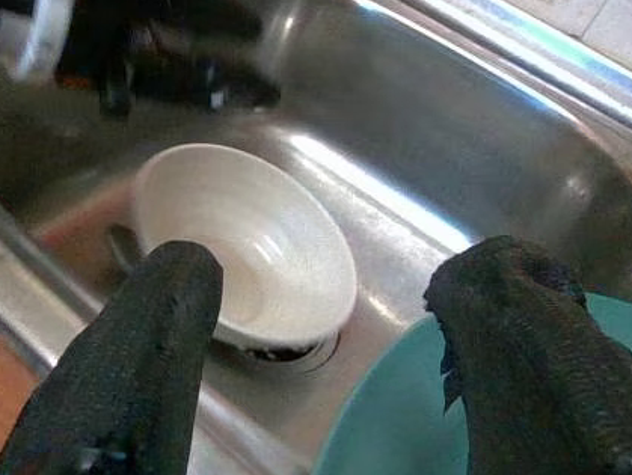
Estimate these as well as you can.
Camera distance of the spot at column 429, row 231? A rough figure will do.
Roughly 52 centimetres.
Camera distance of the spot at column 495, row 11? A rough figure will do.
Roughly 51 centimetres.
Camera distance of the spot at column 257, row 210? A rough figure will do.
Roughly 44 centimetres.
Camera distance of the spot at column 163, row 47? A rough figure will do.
Roughly 25 centimetres.
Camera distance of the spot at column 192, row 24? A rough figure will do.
Roughly 26 centimetres.
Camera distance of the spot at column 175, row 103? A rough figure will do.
Roughly 27 centimetres.
